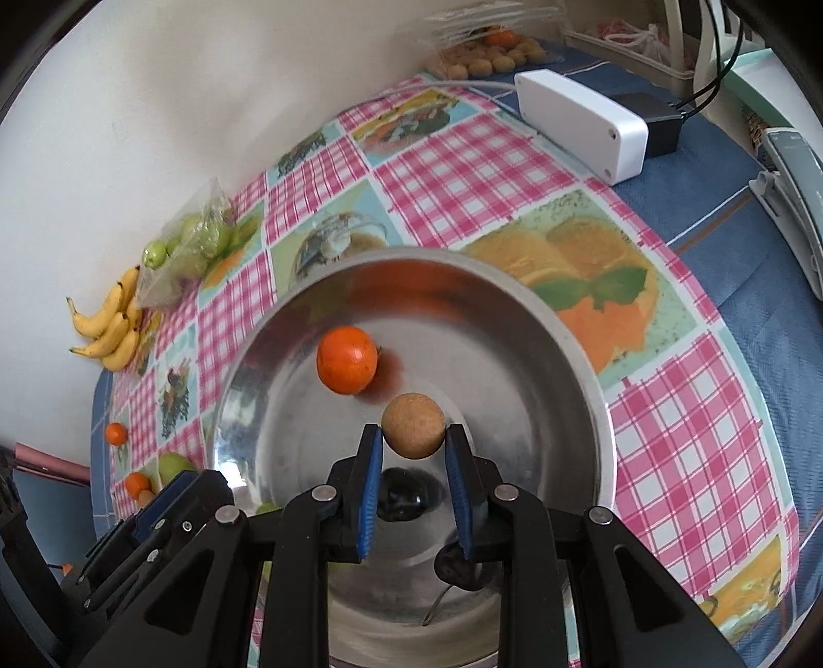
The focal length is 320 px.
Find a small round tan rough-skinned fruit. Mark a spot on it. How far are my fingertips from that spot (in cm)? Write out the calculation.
Where the fingertips would meet: at (412, 439), depth ≈ 12.9 cm
Small round tan rough-skinned fruit: at (412, 425), depth ≈ 11.6 cm
Forward = object depth - fingertip depth = 11.6 - 12.9 = -1.3 cm
Right of the fingertips ≈ 0.0 cm
Down from the fingertips ≈ -0.9 cm
Distance = √(forward² + right² + down²) = √((-1.3)² + 0.0² + (-0.9)²) = 1.6 cm
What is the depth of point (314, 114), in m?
0.325
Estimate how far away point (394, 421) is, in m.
0.119
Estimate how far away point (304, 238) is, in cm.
25.4
